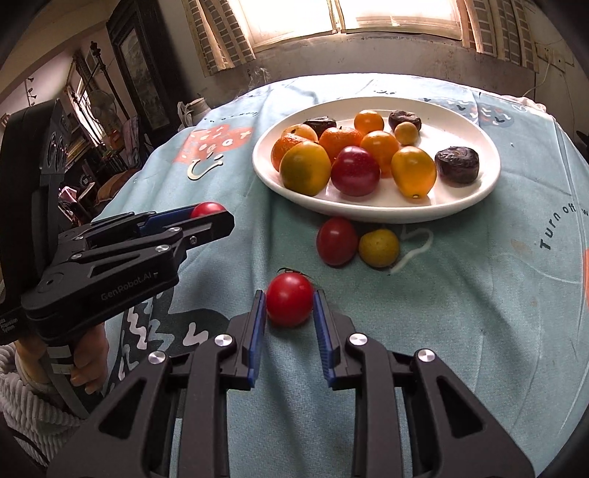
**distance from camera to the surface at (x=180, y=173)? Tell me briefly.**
Roughly 29.7 centimeters.

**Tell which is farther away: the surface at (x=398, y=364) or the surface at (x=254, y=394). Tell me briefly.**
The farther one is the surface at (x=254, y=394).

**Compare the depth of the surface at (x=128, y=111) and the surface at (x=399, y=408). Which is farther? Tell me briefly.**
The surface at (x=128, y=111) is the farther one.

